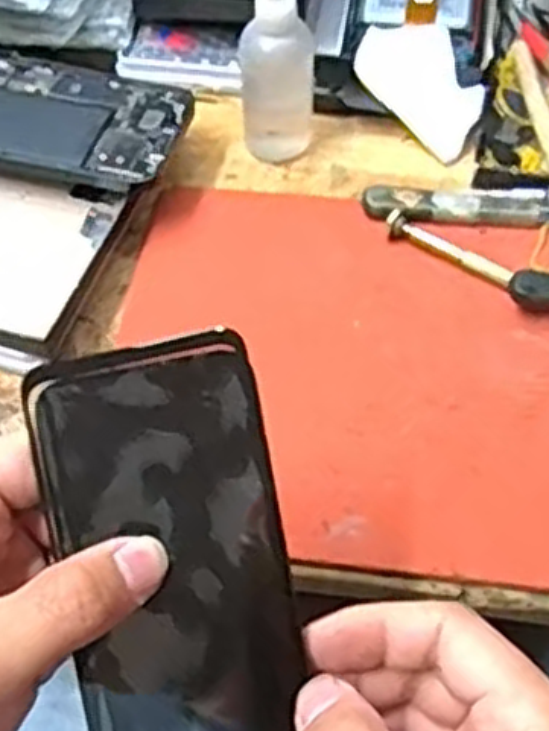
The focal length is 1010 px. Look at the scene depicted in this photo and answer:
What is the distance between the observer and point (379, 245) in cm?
49.8

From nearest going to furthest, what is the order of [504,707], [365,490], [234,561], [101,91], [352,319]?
1. [504,707]
2. [234,561]
3. [365,490]
4. [352,319]
5. [101,91]

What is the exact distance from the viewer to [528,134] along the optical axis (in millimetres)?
535

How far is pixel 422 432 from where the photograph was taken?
1.440ft

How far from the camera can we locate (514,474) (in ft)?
1.39

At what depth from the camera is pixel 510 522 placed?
0.41 m

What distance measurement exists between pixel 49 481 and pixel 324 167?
28.9 cm

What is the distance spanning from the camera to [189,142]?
54.8 centimetres

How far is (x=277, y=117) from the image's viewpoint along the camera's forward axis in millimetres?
529

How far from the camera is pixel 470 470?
42.7 cm

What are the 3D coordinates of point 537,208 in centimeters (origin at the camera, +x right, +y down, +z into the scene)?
(12.8, -7.5, 50.0)

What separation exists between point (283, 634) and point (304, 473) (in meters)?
0.14

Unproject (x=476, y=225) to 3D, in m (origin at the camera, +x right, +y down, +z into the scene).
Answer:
(0.098, -0.067, 0.500)

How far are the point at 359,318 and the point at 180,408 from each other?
0.19 metres

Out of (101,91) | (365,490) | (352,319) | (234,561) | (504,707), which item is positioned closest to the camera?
(504,707)

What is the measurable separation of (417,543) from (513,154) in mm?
222

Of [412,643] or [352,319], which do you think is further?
[352,319]

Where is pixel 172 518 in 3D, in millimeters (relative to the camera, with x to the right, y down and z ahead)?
(-30, 46, 295)

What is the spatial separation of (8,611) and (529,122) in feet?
1.28

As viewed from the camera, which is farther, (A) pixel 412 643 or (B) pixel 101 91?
(B) pixel 101 91

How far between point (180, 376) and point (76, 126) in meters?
0.25

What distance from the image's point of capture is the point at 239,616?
0.30 m
